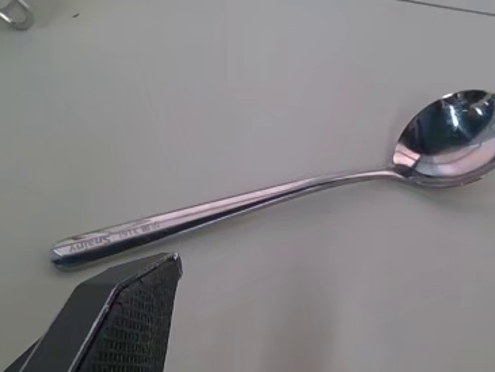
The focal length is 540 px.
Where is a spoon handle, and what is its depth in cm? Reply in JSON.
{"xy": [90, 247], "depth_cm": 16.9}
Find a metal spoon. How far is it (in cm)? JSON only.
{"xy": [464, 133], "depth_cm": 20.1}
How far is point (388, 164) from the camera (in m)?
0.213
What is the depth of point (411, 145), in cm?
20.4
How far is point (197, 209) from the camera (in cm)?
18.2
